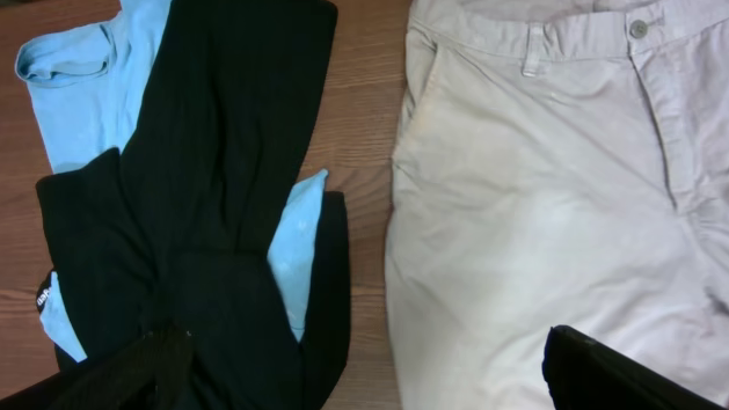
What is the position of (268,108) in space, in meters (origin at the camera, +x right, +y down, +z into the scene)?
(-0.106, -0.106, 0.414)

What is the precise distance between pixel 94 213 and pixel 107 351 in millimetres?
153

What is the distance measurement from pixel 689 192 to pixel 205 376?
0.504 m

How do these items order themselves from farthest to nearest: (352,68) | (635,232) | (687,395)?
(352,68), (635,232), (687,395)

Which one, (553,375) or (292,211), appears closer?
(553,375)

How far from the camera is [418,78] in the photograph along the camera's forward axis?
39.6 centimetres

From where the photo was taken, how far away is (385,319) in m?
0.390

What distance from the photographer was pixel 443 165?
1.269 feet

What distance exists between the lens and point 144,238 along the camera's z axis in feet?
1.360

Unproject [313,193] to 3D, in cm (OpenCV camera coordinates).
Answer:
(-5.4, -1.2, 40.3)

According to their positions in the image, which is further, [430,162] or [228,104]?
[228,104]

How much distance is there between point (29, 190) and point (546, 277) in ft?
2.053

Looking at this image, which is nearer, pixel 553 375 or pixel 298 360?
pixel 553 375

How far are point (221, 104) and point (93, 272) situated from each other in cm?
23.7

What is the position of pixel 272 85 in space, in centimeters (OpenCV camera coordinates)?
(-10.0, -13.2, 41.4)

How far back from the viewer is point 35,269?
1.558 feet

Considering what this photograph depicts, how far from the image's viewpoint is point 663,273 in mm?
343

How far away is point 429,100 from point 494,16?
107mm

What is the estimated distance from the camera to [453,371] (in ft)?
1.228

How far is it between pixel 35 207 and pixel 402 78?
0.489 meters

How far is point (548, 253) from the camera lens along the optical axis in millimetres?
363

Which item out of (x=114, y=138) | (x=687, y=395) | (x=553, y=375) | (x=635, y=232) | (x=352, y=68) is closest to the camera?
(x=687, y=395)

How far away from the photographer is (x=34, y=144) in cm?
48.5
